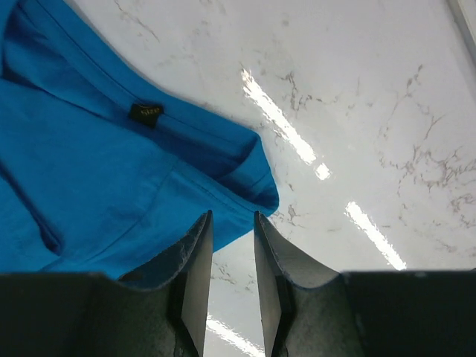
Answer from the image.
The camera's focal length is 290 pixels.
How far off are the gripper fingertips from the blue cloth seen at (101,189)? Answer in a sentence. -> The gap between the jaw tips and the blue cloth is about 0.102 meters.
